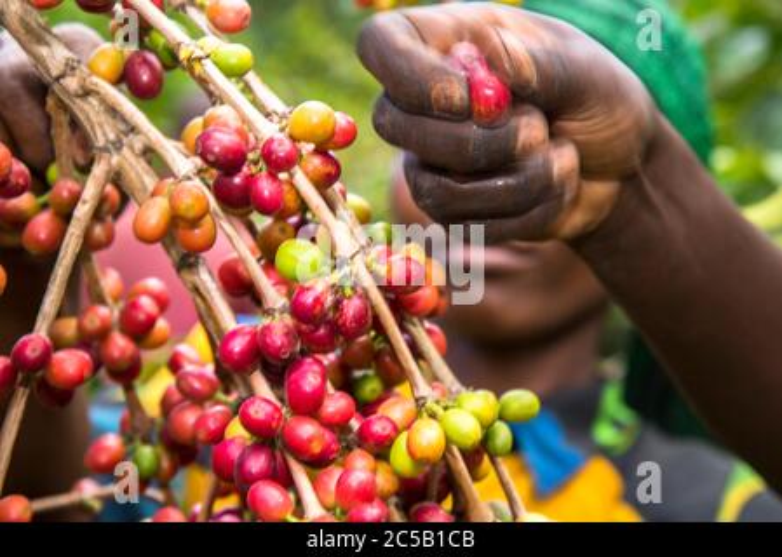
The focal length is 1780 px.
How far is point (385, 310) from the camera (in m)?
0.331
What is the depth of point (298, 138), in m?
0.325
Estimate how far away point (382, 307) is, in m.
0.330
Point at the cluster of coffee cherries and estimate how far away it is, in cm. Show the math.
Pixel: (248, 176)
Endpoints: (134, 228), (356, 127)
Size in the image = √((356 - 134)² + (228 - 127)²) = 244 px
Physical size ≈ 4.5 cm
Distance from the camera = focal length · physical size / size in the image = 1780 · 4.5 / 244 = 32.8 cm
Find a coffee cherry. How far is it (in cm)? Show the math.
Pixel: (481, 86)
Endpoints: (460, 42), (498, 120)
Size in the image = √((498 - 460)² + (120 - 42)²) = 87 px
Physical size ≈ 1.7 cm
Distance from the camera = focal length · physical size / size in the image = 1780 · 1.7 / 87 = 34.8 cm
